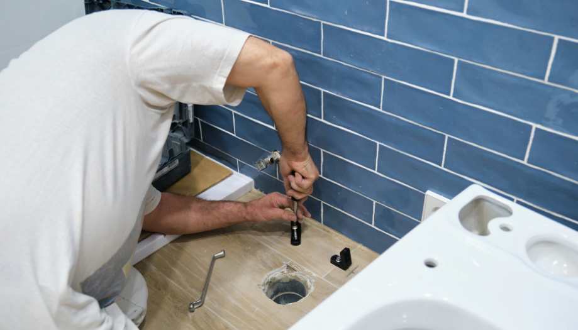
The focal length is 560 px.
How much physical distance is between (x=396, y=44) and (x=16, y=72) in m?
0.67

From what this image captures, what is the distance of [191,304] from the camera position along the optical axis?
1.26 metres

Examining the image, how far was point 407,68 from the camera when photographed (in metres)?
1.07

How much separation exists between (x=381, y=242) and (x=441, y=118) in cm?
41

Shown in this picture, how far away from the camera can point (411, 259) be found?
0.85 m

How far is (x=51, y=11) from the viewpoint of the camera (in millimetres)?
1519

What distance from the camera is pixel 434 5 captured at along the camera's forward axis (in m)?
0.97

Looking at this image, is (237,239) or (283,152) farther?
(237,239)

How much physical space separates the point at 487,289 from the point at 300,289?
23.9 inches

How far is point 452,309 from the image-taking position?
80 cm

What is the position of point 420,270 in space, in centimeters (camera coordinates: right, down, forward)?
(19, 16, 84)

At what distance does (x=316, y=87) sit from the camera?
126 centimetres

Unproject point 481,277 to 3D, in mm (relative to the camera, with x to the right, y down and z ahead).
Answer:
(280, 164, 822)

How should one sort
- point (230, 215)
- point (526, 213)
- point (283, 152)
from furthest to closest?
point (230, 215)
point (283, 152)
point (526, 213)

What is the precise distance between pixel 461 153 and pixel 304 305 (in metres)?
0.48

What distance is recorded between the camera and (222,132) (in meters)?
1.62

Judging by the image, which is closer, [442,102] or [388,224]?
[442,102]

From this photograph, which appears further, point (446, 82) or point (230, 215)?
point (230, 215)

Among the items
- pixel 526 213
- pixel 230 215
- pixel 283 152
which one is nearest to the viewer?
pixel 526 213

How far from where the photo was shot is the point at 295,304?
1256mm

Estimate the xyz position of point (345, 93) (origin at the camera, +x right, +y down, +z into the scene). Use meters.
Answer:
(0.12, -0.15, 1.21)

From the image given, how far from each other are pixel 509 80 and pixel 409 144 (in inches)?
10.6

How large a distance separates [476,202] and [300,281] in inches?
19.9
